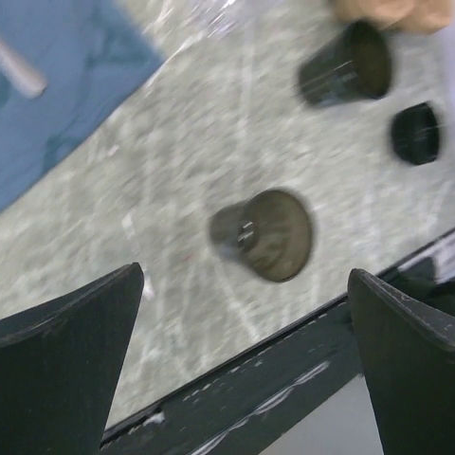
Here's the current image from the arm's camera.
Operator: The blue placemat at pixel <94, 59> is the target. Which way does the cup have to move in the image to reach it, right or left?
Robot: left
Operator: Would the gripper's fingertips be short of the blue placemat at pixel <94, 59> after a 0.61 metres push forward? (Y/N)
Robot: N
